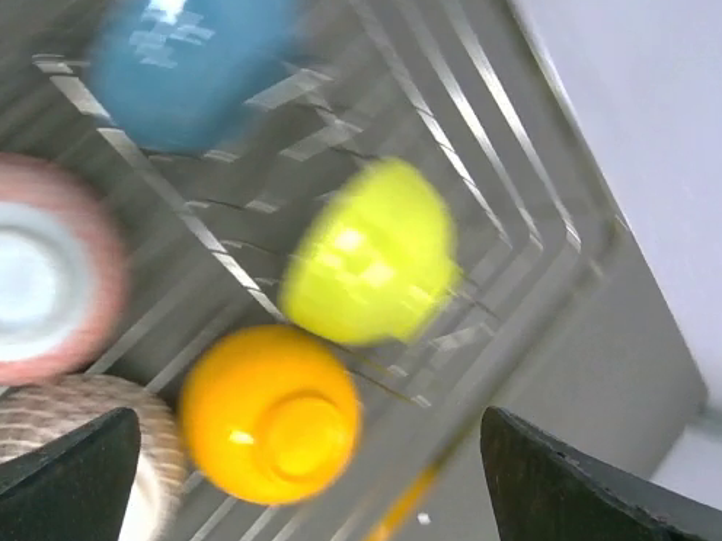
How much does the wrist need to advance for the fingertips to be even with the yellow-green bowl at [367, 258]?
0.136m
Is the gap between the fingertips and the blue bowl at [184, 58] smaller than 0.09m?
no
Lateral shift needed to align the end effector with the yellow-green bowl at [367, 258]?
0.026m right
